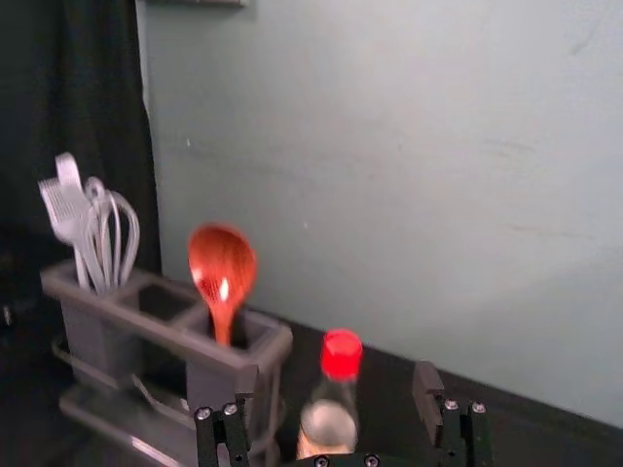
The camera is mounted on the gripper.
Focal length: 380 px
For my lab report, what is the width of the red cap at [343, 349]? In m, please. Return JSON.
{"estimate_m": 0.030}
